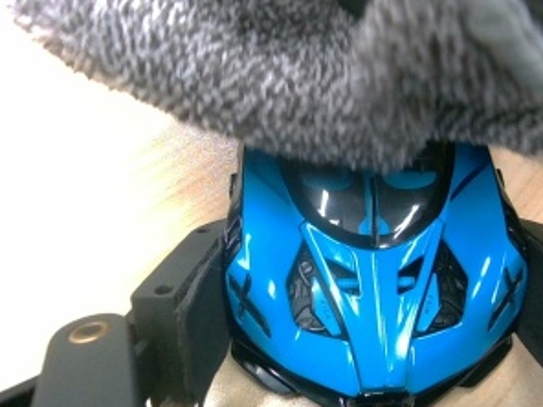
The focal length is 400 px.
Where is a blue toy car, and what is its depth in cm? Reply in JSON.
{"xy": [376, 261], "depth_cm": 7.6}
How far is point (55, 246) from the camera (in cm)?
11.3
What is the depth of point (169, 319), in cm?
6.1
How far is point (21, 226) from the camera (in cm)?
11.6
